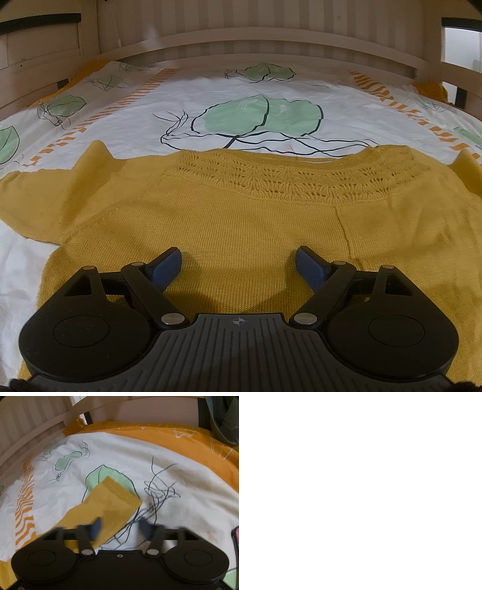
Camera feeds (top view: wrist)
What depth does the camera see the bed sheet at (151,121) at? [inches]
16 in.
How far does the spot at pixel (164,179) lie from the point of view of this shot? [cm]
20 cm.
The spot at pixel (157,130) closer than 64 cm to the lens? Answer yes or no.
Yes.
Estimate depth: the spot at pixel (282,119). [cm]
34 cm.
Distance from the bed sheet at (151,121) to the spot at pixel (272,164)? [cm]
30 cm.
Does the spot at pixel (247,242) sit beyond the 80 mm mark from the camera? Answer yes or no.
Yes.
